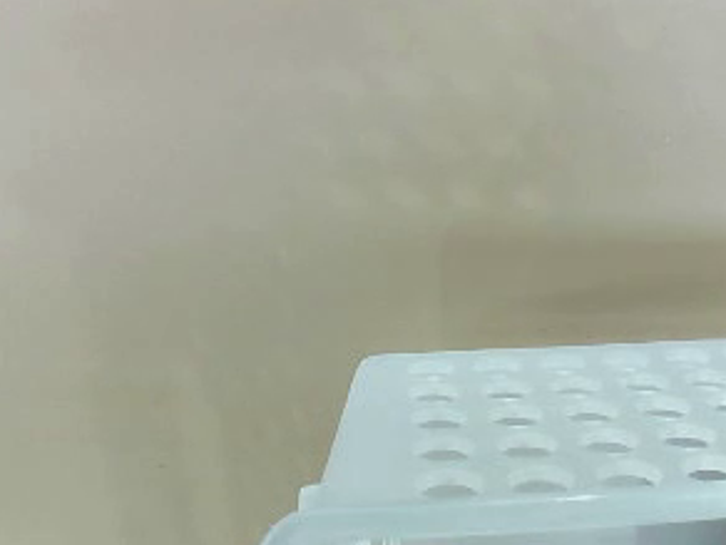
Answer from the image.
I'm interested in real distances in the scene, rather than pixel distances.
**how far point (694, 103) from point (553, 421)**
8.0 centimetres.

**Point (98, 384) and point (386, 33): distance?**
9.9 centimetres.

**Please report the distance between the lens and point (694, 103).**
16.8 centimetres.

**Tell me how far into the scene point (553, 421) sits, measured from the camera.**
12.5 centimetres.

